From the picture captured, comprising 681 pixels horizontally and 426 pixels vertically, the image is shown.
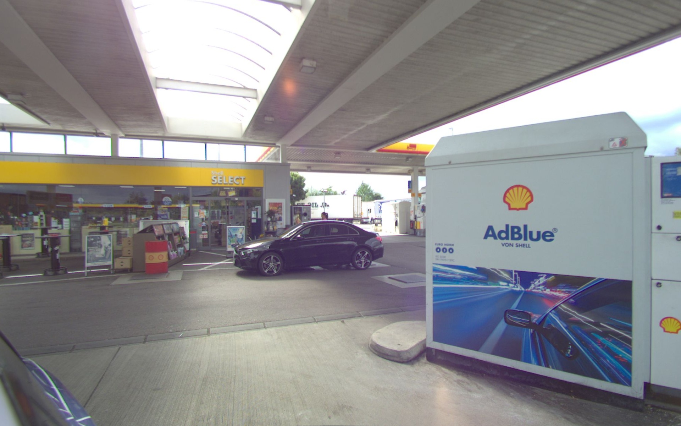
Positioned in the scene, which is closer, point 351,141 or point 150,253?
point 150,253

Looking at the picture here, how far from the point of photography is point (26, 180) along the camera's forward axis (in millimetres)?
13633

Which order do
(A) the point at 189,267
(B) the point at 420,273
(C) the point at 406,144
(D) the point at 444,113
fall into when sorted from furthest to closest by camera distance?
(C) the point at 406,144 > (A) the point at 189,267 > (B) the point at 420,273 > (D) the point at 444,113

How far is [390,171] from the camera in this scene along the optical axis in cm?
2958

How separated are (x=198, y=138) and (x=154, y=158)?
2.08 meters

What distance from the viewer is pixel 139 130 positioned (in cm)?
1442

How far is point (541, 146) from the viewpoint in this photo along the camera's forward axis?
120 inches

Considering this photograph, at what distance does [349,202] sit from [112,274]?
35050mm

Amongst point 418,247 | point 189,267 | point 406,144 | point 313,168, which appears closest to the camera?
point 189,267

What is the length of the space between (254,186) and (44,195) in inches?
415

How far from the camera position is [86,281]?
909 cm

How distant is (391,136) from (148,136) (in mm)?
10758

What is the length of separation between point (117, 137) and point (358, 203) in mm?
32796

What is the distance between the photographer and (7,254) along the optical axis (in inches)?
428

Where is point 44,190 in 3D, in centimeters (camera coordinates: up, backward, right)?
(98, -1677, -1378)

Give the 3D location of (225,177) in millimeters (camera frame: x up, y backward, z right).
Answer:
(1544, -16267, -5065)

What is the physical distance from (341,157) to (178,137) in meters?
8.97

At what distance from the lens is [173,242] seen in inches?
480

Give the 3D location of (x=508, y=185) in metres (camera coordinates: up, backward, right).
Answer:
(0.23, -3.09, 1.51)

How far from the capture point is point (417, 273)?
9.71 meters

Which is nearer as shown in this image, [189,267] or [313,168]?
[189,267]

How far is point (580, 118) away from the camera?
115 inches
